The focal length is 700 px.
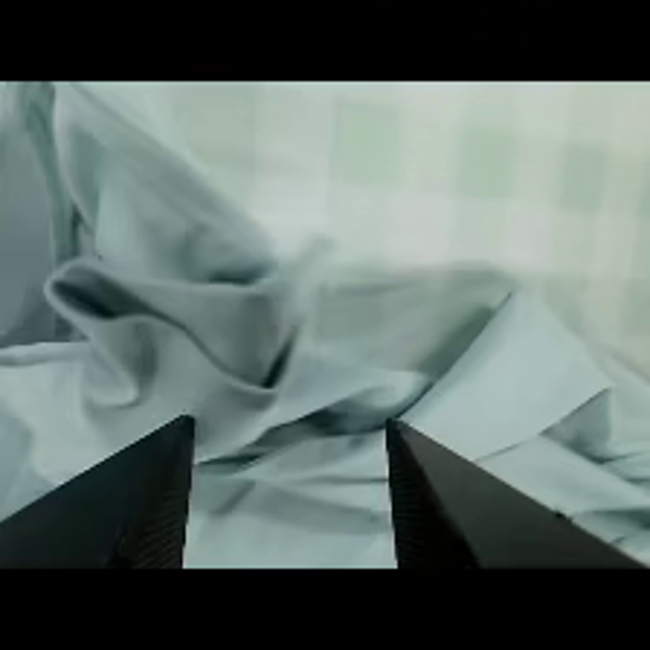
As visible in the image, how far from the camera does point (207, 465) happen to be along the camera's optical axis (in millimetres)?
326

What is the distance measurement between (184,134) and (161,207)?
0.03 m

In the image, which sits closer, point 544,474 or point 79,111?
point 79,111

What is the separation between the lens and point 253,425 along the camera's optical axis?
0.33 m

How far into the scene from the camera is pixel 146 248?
0.29 m

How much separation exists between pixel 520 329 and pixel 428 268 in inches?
3.00

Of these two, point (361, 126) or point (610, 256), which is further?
point (610, 256)

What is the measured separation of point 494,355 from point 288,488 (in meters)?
0.14

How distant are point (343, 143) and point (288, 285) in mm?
75

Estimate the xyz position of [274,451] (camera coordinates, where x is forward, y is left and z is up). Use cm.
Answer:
(34.6, 1.4, -5.7)

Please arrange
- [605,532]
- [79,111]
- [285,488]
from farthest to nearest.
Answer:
[605,532] → [285,488] → [79,111]

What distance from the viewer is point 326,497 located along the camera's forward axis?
36.3 cm

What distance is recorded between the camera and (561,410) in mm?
431

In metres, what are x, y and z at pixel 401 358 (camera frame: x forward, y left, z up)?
(0.373, -0.053, -0.012)

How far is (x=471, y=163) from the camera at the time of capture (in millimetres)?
380

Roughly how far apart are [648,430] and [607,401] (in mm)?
56

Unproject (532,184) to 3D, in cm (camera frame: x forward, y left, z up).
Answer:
(40.5, -13.3, 8.8)

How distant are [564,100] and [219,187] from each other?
227 millimetres

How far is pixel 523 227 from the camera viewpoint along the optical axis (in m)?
0.41

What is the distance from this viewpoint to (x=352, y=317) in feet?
1.16

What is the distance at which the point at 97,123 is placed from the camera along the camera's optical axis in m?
0.27

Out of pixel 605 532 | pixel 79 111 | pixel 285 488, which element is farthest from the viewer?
pixel 605 532

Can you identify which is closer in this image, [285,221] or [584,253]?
[285,221]
